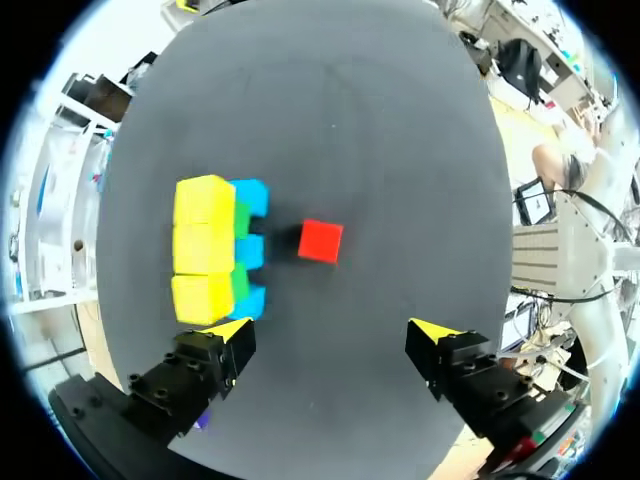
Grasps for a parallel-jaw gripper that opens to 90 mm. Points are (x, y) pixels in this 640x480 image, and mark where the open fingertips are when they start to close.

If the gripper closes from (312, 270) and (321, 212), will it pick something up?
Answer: Yes

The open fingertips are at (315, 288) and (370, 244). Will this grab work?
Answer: No

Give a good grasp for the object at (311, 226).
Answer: [[293, 235], [350, 248]]

